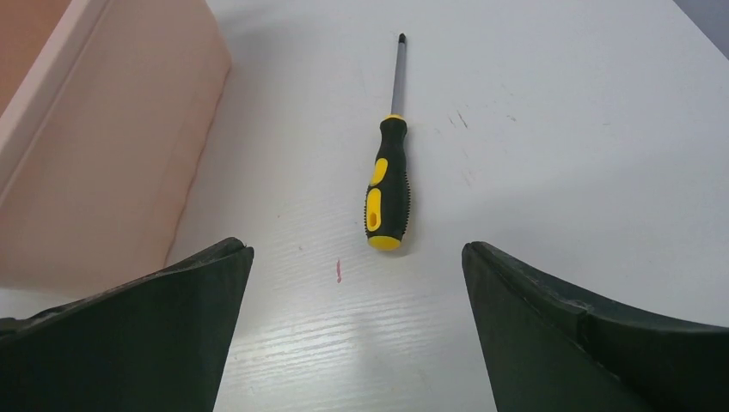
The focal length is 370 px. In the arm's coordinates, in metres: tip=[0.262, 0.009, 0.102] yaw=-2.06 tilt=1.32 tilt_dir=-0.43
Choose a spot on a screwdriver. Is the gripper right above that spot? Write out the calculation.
Screwdriver: at (388, 189)
Spot straight below the gripper: (392, 297)
Gap right in the picture ≈ 0.004 m
Gap up in the picture ≈ 0.063 m
Picture right, in the arm's axes = (cos(yaw), sin(yaw)) = (cos(-2.06), sin(-2.06)) = (-0.470, -0.883)
Picture up, in the arm's axes = (-sin(yaw), cos(yaw)) = (0.883, -0.470)
Move = gap right * picture right + gap up * picture up = 0.004 * (-0.470, -0.883) + 0.063 * (0.883, -0.470) = (0.054, -0.033) m
Target = tip + move = (0.262, 0.009) + (0.054, -0.033) = (0.316, -0.024) m
Length of the move = sqrt(0.054^2 + (-0.033)^2) = 0.063 m
Lined up (within 0.02 m)? 0.063 >= 0.02, so no
